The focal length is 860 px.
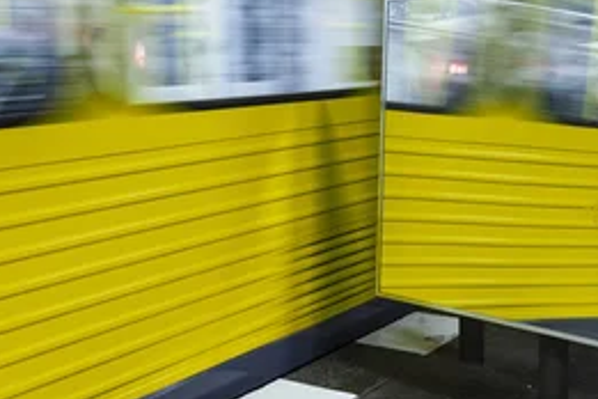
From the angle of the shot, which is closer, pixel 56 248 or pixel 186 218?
pixel 56 248

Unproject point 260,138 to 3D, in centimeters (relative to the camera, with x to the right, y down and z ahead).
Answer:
(-16, -25, 350)

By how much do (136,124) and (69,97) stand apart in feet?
1.01

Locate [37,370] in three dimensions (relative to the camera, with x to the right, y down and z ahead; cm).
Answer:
(-82, 53, 267)

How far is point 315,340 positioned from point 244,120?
1.15 m

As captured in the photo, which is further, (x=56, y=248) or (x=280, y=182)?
(x=280, y=182)

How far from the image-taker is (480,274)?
335cm

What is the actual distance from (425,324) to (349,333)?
50 centimetres

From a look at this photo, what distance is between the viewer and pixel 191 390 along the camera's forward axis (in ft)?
10.7

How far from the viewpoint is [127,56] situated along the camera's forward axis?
286 cm

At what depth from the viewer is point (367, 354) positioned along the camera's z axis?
4.06 meters

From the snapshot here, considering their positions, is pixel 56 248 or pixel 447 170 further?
pixel 447 170

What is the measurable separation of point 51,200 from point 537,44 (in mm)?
1730

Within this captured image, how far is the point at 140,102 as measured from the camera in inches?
115

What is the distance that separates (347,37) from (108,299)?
172 cm

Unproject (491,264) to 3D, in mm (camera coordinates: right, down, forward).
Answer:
(728, 248, 3308)

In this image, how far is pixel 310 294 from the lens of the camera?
12.9 ft

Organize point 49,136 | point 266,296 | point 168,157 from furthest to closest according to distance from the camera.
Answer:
point 266,296 > point 168,157 > point 49,136

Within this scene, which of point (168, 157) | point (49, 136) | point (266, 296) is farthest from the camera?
point (266, 296)

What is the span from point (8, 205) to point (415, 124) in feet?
5.50

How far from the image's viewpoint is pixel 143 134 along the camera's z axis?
2.95 metres

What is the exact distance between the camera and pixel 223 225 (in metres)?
3.39

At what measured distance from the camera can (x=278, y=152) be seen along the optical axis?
362 cm
